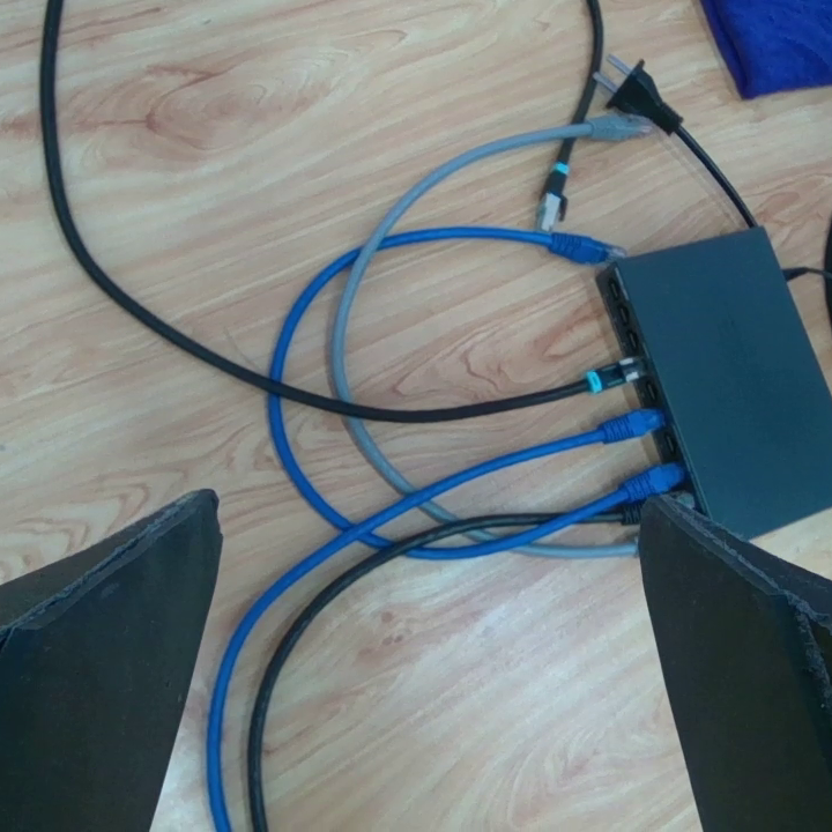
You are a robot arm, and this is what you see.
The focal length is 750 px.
From the lens, the black plug at column 634, row 99 is about 42.4 cm away.
To be in line with the black plug at column 634, row 99, the fingertips should slide 11.3 cm to the right.
